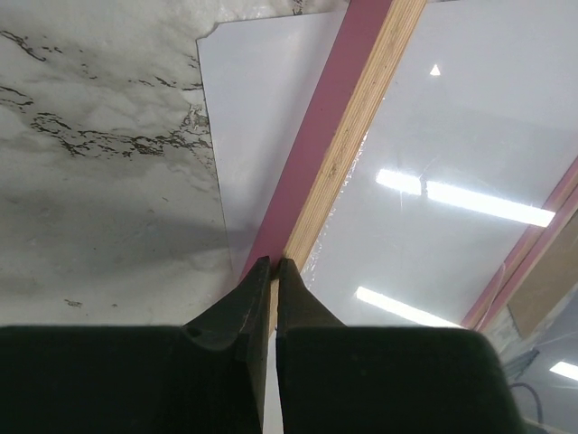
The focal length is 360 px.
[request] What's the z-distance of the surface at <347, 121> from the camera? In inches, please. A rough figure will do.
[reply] About 5 in
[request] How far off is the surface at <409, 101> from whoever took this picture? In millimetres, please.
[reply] About 169 mm
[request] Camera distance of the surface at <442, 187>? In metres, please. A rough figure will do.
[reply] About 0.22 m
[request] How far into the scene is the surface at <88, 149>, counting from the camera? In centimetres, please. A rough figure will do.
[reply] About 11 cm
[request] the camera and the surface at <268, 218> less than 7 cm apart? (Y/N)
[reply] N
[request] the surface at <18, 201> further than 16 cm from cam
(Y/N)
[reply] N
